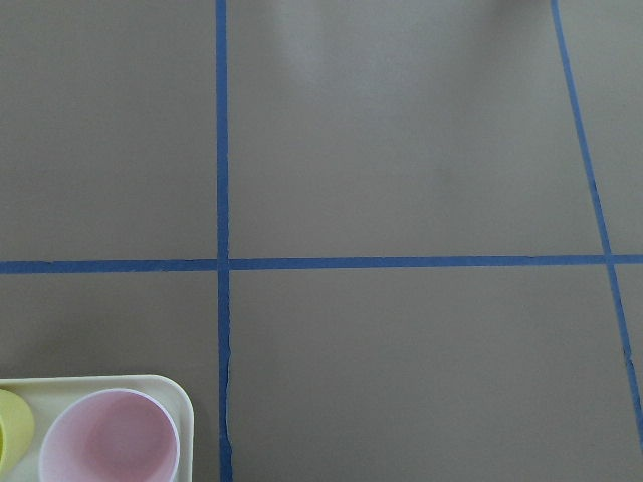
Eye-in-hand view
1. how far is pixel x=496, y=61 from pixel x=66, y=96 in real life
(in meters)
0.438 m
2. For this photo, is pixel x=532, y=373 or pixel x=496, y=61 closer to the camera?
pixel x=532, y=373
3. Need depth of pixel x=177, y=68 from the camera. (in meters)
0.430 m
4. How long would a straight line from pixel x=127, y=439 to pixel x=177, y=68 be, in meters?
0.318 m
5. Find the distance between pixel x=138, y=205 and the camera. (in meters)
0.393 m
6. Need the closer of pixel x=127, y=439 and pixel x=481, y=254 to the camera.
pixel x=127, y=439
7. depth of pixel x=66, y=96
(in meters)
0.400 m
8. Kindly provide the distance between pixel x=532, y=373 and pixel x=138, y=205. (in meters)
0.389 m
